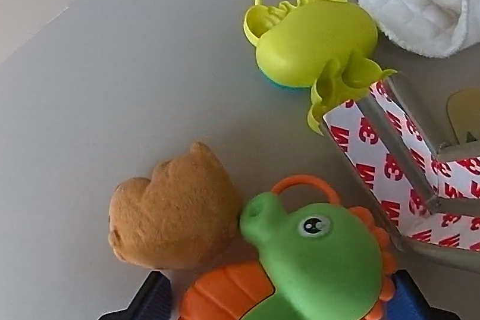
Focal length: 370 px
(1) I'm curious how wide the yellow plush at [178, 219] is.
A: 86 millimeters
B: 19 millimeters
C: 31 millimeters
D: 52 millimeters
Solution: C
